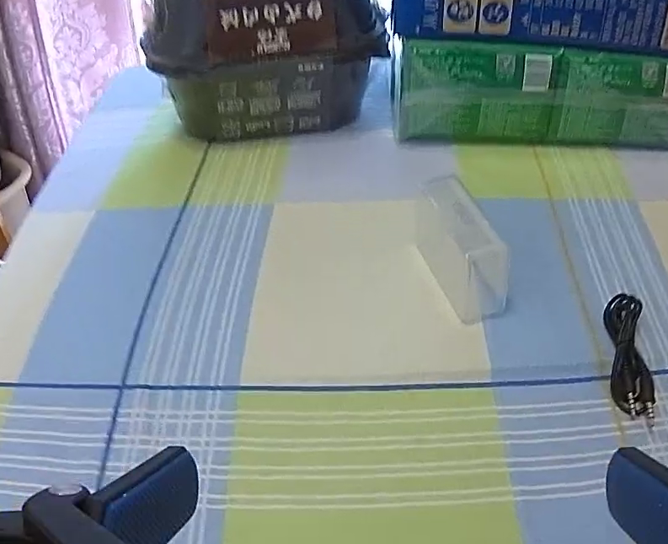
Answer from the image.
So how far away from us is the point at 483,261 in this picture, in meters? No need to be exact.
0.35m.

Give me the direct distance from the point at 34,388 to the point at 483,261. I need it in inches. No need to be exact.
11in.

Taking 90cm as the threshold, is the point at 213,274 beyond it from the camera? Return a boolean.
False

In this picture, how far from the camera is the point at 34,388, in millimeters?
356mm.

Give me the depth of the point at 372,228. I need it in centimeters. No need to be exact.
45cm.

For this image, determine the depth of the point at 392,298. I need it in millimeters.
403mm.

